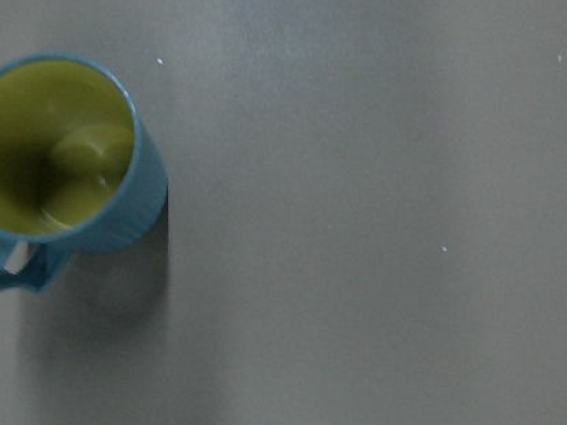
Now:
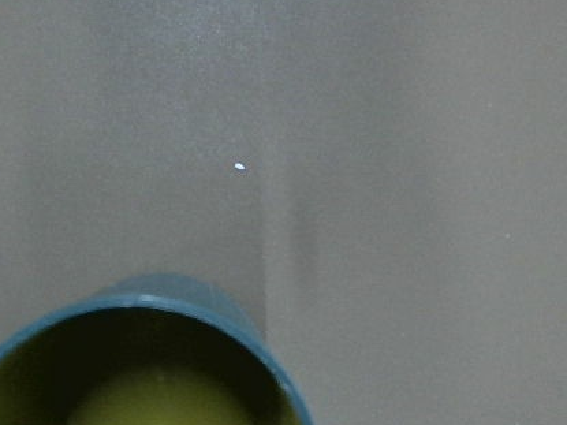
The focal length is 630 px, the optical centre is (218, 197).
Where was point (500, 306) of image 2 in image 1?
[336, 181]
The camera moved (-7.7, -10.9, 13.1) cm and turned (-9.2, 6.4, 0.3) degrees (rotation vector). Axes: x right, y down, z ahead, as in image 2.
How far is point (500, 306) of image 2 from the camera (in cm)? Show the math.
In image 1: (336, 181)
Lens distortion: small
Without the rotation = (336, 181) rotated by (9.2, -6.4, -0.3) degrees = (265, 79)
Shift in x = 265 - 500 = -235 px
Pixels from centre = 265 - 218 = 47 px
Depth = (focal length * move right - pixels from centre * move ahead) / shift = (630 * (-7.7) - 47 * 13.1) / (-235) = (-4851 - 615.7) / (-235) = -5466.7 / (-235) = 23.3 cm
